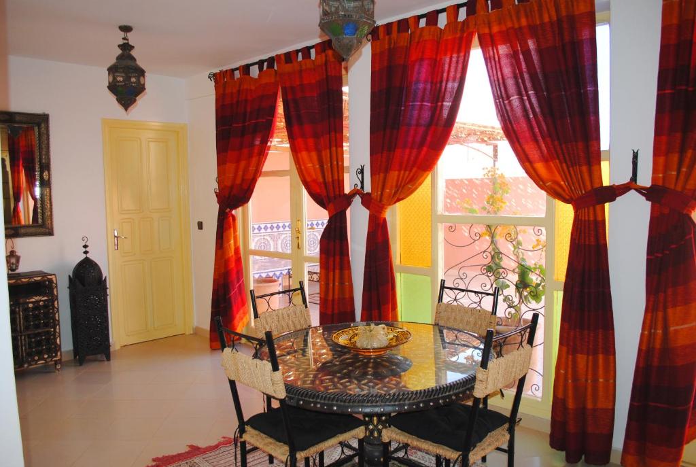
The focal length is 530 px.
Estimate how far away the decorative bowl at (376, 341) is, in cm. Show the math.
Edges: (331, 338), (410, 338)
True size ≈ 39.0 cm
Apparent size = 410 − 331 = 79 px
Depth = focal length × true size ÷ apparent size = 530 × 39.0 ÷ 79 = 261.6 cm
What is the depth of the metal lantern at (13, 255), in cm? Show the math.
Edges: (12, 238), (12, 272)
True size ≈ 27.7 cm
Apparent size = 272 − 238 = 34 px
Depth = focal length × true size ÷ apparent size = 530 × 27.7 ÷ 34 = 431.8 cm
